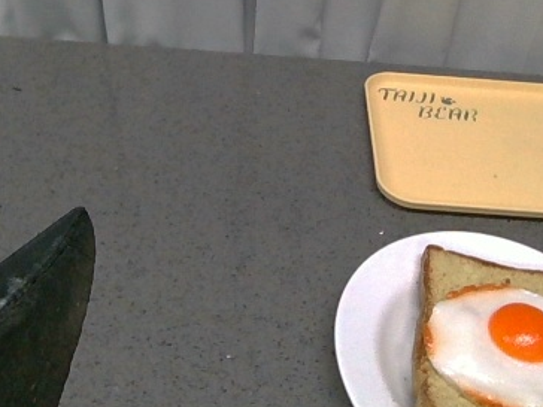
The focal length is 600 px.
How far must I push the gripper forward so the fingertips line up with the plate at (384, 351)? Roughly 0.17 m
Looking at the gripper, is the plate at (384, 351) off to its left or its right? Right
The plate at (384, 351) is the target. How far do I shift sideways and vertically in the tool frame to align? Right: 0.05 m; down: 0.25 m
